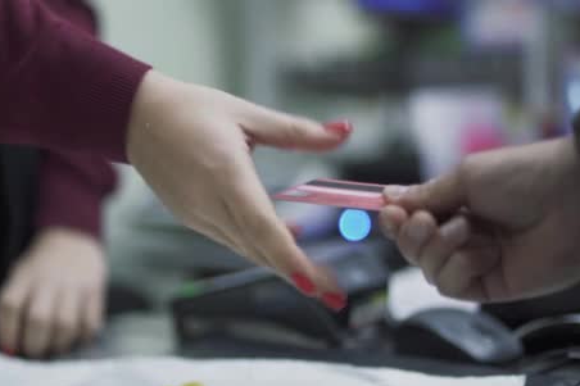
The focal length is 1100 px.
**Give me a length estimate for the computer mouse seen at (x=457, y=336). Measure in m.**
That's around 0.105 m.

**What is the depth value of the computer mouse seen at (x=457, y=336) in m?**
Roughly 0.893 m.

